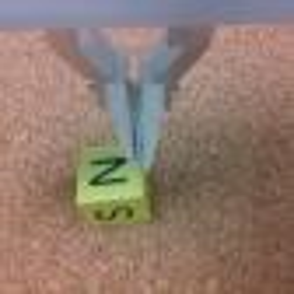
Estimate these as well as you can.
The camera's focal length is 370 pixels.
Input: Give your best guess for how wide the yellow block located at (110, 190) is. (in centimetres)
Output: About 3.7 cm.
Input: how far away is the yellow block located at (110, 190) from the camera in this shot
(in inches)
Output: About 7.5 in.
